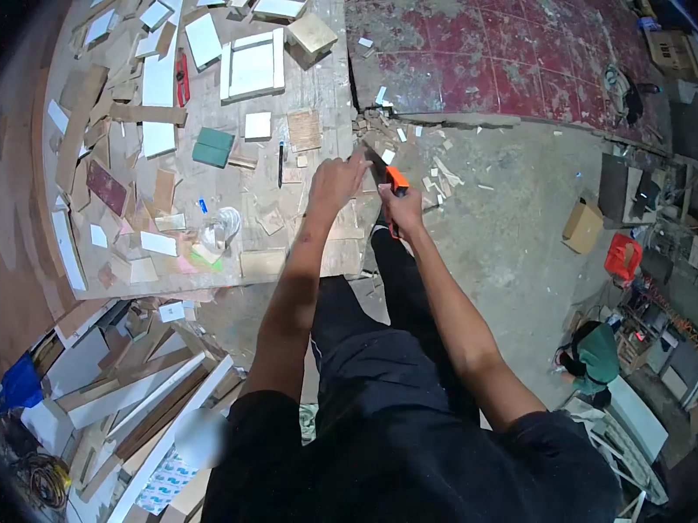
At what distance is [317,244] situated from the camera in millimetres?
457

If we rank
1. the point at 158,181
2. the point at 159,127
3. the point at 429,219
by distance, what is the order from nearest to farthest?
1. the point at 159,127
2. the point at 158,181
3. the point at 429,219

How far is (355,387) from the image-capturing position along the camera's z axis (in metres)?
0.41

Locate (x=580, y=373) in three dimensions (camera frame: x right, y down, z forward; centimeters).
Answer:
(195.9, 94.0, 148.5)

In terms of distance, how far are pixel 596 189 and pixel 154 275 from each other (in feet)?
7.72

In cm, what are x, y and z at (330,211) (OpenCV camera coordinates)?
(-3.5, -9.0, 47.9)

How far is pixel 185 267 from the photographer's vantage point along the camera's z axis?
617mm

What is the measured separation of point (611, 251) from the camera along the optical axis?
136.8 cm

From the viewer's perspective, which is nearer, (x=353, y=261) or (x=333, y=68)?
(x=333, y=68)

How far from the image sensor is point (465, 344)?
0.37 m

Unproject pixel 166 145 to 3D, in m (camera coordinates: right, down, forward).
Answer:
(-0.419, -0.267, 0.466)

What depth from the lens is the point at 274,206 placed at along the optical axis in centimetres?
56.8

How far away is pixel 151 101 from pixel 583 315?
2.88 meters

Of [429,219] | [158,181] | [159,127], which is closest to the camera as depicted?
[159,127]

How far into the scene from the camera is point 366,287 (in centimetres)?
144.3

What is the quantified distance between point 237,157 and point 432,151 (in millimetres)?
980

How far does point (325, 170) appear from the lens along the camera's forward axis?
1.591 feet

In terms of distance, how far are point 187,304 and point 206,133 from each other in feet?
4.39

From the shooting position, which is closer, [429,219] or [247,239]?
[247,239]

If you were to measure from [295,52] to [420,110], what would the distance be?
0.73m

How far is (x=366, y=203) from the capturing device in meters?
1.30

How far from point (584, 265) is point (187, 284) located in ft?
7.73
